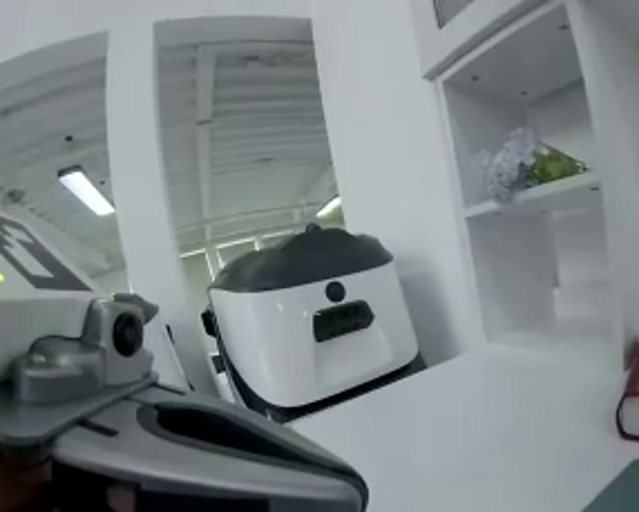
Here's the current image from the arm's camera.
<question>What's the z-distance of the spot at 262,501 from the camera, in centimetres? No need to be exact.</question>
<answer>The depth is 9 cm.</answer>
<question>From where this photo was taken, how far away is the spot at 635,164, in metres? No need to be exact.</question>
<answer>0.33 m or so.</answer>
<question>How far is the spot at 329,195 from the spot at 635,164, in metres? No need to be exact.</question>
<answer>approx 5.28 m</answer>
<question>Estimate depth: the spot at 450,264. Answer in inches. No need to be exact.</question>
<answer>Looks like 40 in.</answer>
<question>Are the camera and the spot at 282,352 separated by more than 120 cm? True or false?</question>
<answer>False</answer>
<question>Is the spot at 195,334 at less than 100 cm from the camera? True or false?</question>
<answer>False</answer>
